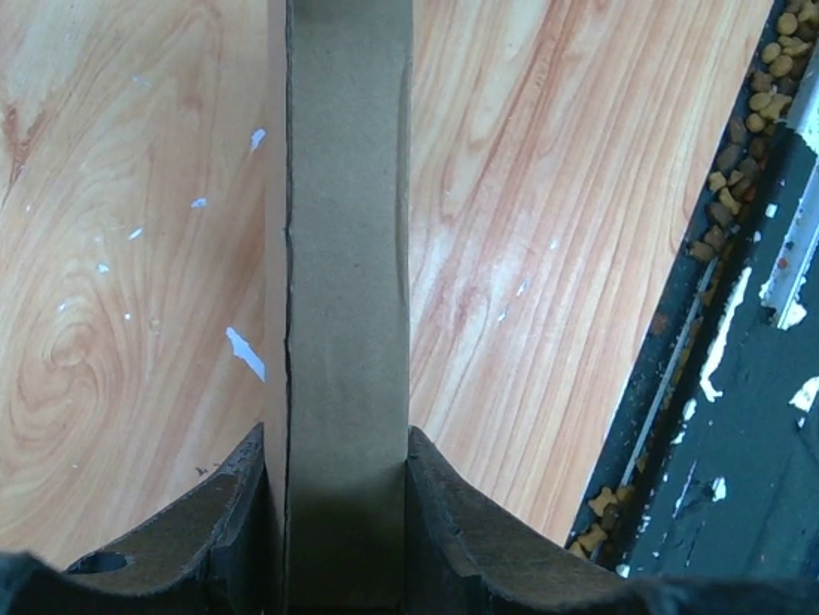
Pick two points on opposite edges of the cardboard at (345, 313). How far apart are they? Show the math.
Actual size ≈ 2.5 cm
Endpoints: (267, 313), (407, 314)
Apparent size = √((407 - 267)² + (314 - 313)²) = 140 px
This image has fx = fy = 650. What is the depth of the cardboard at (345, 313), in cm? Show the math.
Distance from the camera = focal length × actual size / apparent size = 650 × 2.5 / 140 = 11.6 cm
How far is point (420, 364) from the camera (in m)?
0.201
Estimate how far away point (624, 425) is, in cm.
21.8
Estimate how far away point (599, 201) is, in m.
0.204
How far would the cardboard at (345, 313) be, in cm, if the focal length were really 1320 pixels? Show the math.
Distance from the camera = focal length × actual size / apparent size = 1320 × 2.5 / 140 = 23.6 cm
